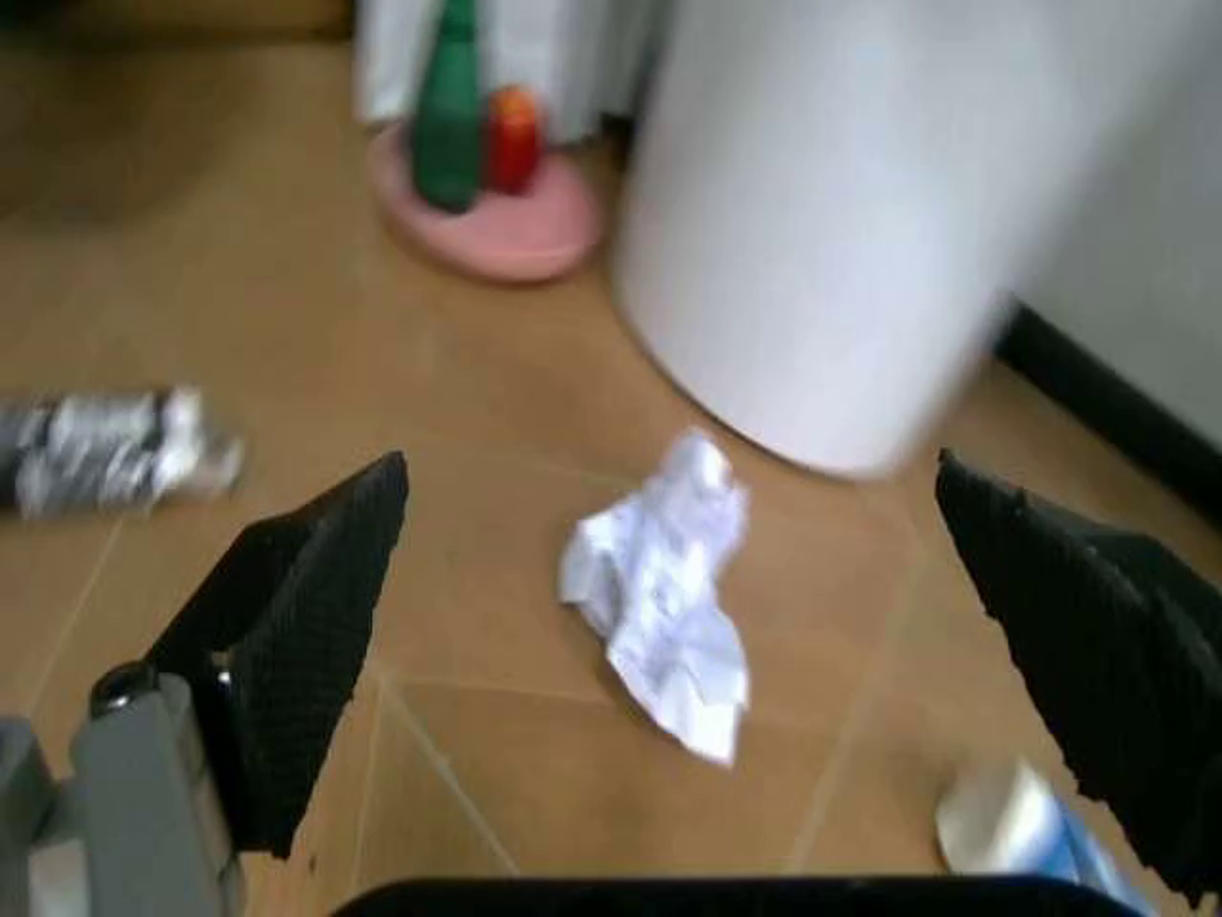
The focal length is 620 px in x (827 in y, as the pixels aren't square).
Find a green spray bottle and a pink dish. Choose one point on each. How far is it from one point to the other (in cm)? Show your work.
Green spray bottle: pixel (443, 142), depth ≈ 53.7 cm
Pink dish: pixel (527, 237), depth ≈ 55.5 cm
Offset in the image plane ≈ 9.3 cm
Depth offset = 55.5 - 53.7 = 1.8 cm
Straight-line distance = √(offset in the image plane² + depth offset²) = √(9.3² + 1.8²) = 9.5 cm
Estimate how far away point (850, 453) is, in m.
0.498
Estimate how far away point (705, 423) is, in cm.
52.5
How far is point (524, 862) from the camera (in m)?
0.290
